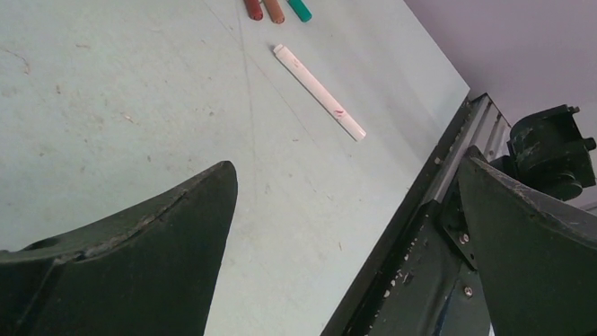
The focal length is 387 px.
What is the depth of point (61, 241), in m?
0.08
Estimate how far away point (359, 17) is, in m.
0.54
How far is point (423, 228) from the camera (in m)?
0.39
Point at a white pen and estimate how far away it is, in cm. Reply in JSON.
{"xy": [318, 91], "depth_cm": 37.6}
